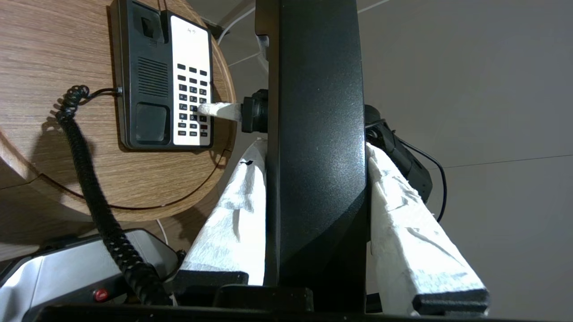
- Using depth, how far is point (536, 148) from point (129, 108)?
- 85.3 cm
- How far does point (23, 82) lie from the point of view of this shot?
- 33.2 cm
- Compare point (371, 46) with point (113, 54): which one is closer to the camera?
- point (113, 54)
